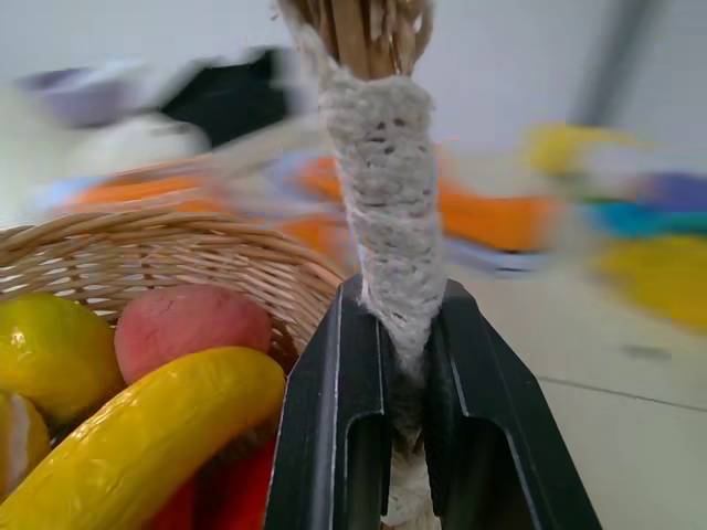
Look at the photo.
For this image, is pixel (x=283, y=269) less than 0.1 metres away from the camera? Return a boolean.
False
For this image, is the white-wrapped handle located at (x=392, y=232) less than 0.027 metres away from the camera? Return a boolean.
False
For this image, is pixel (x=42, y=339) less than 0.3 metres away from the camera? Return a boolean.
True
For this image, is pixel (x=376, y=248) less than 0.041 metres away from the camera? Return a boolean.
False
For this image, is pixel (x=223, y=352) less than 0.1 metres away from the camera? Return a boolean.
False
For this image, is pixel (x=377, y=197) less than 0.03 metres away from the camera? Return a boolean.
False
